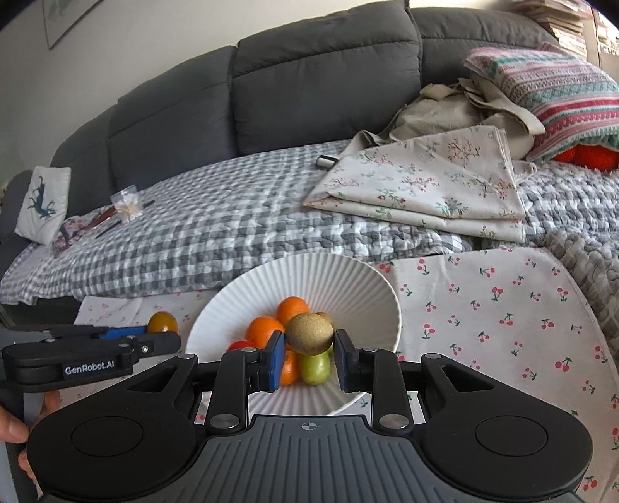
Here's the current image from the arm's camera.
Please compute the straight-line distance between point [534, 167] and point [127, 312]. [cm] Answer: 71 cm
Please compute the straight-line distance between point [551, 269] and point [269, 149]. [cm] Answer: 76 cm
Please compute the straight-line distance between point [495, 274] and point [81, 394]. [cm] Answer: 57 cm
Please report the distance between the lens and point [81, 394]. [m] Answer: 0.29 m
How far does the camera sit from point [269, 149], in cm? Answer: 79 cm
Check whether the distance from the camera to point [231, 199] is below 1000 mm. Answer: Yes
